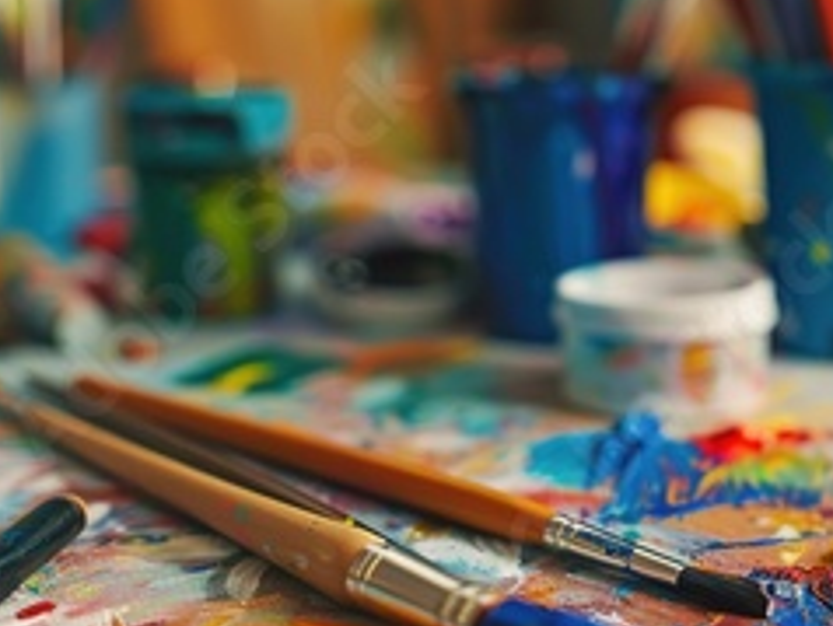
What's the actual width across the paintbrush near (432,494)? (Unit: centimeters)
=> 0.9 cm.
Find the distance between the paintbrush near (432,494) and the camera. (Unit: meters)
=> 0.625 m.
